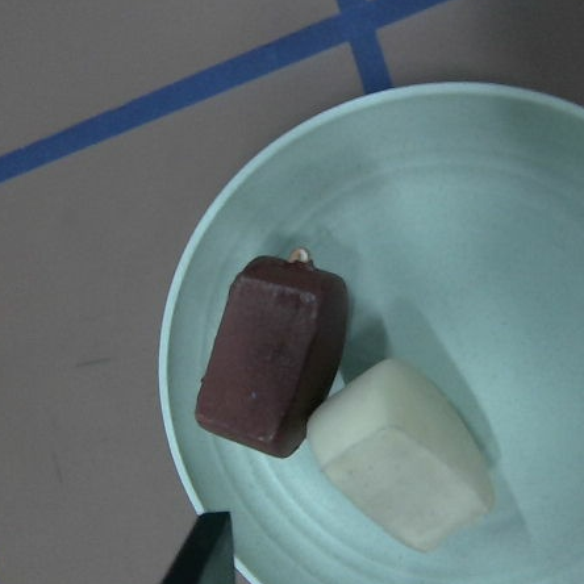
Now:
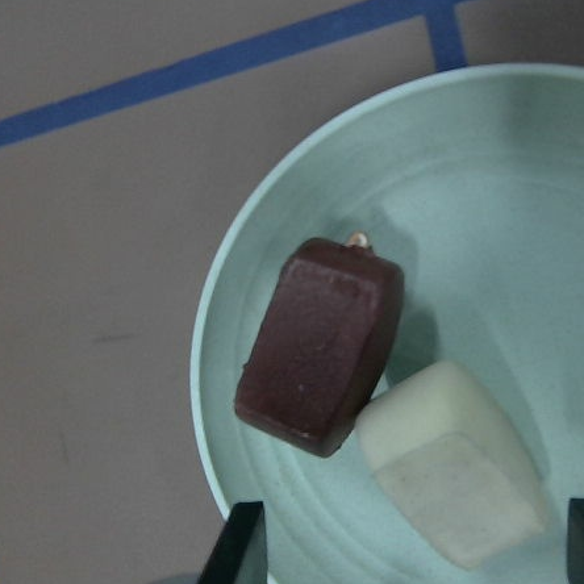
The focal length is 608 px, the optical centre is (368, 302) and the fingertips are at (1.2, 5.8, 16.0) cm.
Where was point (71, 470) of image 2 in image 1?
[65, 488]
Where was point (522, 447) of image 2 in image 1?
[471, 436]
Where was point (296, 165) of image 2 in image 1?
[239, 190]
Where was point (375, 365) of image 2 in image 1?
[323, 368]
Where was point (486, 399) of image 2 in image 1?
[425, 393]
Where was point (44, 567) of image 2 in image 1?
[48, 580]
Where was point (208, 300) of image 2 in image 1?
[170, 321]
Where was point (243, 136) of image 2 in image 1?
[195, 165]
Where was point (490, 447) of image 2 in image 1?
[427, 438]
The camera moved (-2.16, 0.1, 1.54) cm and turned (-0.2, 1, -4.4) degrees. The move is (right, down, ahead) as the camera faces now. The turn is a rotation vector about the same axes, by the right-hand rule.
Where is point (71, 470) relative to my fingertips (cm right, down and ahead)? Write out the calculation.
Match in image 1: (65, 488)
Lens distortion: small
With the camera's turn undone = (65, 488) rotated by (0.2, -1, 4.4) degrees = (38, 463)
Parallax in x = 38 − 71 = -33 px
Pixels from centre = 38 − 368 = -330 px
Depth = (focal length × move right − pixels from centre × move ahead) / parallax = (608 × (-2.16) − (-330) × 1.54) / (-33) = (-1313.28 − (-508.2)) / (-33) = -805.08 / (-33) = 24.4 cm
Right of the camera = (x − centre x) × depth / focal length = (71 − 368) × 24.4 / 608 = -11.9 cm
Down from the camera = (y − centre y) × depth / focal length = (470 − 302) × 24.4 / 608 = 6.7 cm
From the fingertips = (right, down, depth) − fingertips = (-11.9, 6.7, 24.4) − (1.2, 5.8, 16.0) = (-13.1, 0.9, 8.4) cm
Between the fingers? no
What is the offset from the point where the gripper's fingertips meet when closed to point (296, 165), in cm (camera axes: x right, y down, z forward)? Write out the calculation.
Match in image 1: (239, 190)
Lens distortion: small
With the camera's turn undone = (239, 190) rotated by (0.2, -1, 4.4) degrees = (237, 177)
Parallax in x = 237 − 296 = -59 px
Pixels from centre = 237 − 368 = -131 px
Depth = (focal length × move right − pixels from centre × move ahead) / parallax = (608 × (-2.16) − (-131) × 1.54) / (-59) = (-1313.28 − (-201.74)) / (-59) = -1111.54 / (-59) = 18.8 cm
Right of the camera = (x − centre x) × depth / focal length = (296 − 368) × 18.8 / 608 = -2.2 cm
Down from the camera = (y − centre y) × depth / focal length = (165 − 302) × 18.8 / 608 = -4.2 cm
From the fingertips = (right, down, depth) − fingertips = (-2.2, -4.2, 18.8) − (1.2, 5.8, 16.0) = (-3.4, -10.0, 2.8) cm
Between the fingers? no
